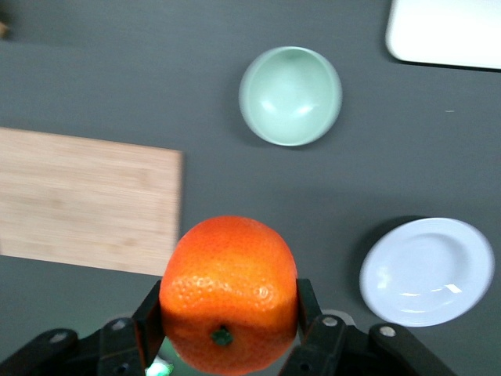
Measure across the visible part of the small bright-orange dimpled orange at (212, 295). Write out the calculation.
Real size ≈ 5.9 cm
Endpoints: (160, 295), (296, 295)
Size in the image = 296 - 160 = 136 px
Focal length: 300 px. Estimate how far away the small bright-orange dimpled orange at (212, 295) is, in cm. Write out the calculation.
Depth = focal length · real size / size in the image = 300 · 5.9 / 136 = 13.0 cm
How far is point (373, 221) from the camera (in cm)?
53.4
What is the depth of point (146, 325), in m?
0.121
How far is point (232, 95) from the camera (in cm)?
48.1
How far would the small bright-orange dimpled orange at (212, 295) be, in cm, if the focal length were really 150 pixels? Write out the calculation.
Depth = focal length · real size / size in the image = 150 · 5.9 / 136 = 6.5 cm
